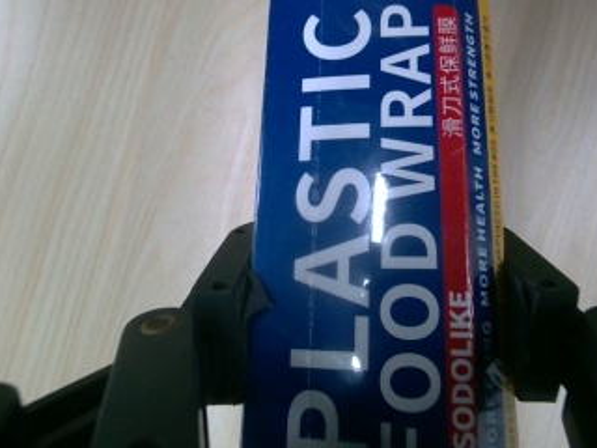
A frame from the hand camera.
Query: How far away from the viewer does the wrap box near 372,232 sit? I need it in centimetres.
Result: Approx. 7.8 cm.
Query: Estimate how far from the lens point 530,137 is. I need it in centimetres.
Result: Approx. 21.4 cm.
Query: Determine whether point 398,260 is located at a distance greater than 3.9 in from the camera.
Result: No.
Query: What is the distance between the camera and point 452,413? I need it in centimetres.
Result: Approx. 6.9 cm.
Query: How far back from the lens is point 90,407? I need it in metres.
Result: Approx. 0.068 m.
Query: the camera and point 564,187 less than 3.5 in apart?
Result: No.
